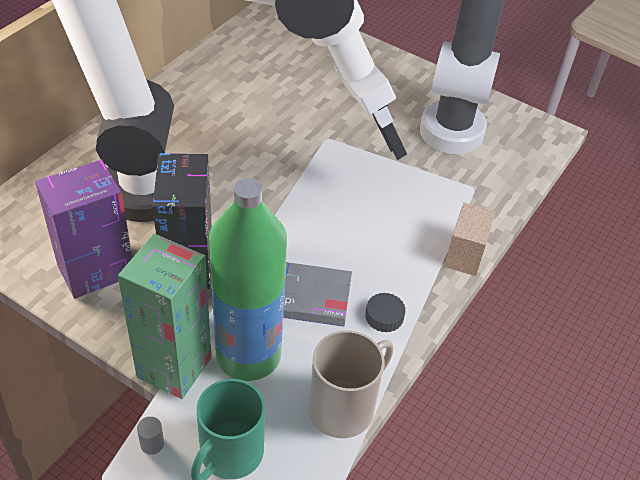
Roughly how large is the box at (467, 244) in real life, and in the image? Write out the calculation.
Physical size ≈ 9.6 cm
Edge pixels: (460, 270), (479, 207)
Apparent size = √((479 − 460)² + (270 − 207)²) = 66 px
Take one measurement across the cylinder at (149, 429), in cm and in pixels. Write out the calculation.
Physical size ≈ 4.5 cm
Edge pixels: (147, 417), (153, 453)
Apparent size = √((153 − 147)² + (453 − 417)²) = 36 px
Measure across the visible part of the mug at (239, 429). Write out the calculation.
Physical size ≈ 7.6 cm
Edge pixels: (198, 428), (264, 431)
Apparent size = √((264 − 198)² + (431 − 428)²) = 66 px
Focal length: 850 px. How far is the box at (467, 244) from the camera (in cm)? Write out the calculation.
Depth = focal length × physical size / apparent size = 850 × 9.6 / 66 = 123.6 cm
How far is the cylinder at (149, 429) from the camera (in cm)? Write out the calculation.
Depth = focal length × physical size / apparent size = 850 × 4.5 / 36 = 106.2 cm
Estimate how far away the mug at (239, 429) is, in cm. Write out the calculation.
Depth = focal length × physical size / apparent size = 850 × 7.6 / 66 = 97.9 cm
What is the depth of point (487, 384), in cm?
206.2
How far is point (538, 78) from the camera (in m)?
2.89
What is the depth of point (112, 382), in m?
1.92
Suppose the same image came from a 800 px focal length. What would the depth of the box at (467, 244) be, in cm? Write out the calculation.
Depth = focal length × physical size / apparent size = 800 × 9.6 / 66 = 116.4 cm
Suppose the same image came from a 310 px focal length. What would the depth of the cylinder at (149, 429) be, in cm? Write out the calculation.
Depth = focal length × physical size / apparent size = 310 × 4.5 / 36 = 38.8 cm
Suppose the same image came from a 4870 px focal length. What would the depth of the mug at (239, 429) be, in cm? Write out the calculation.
Depth = focal length × physical size / apparent size = 4870 × 7.6 / 66 = 560.8 cm
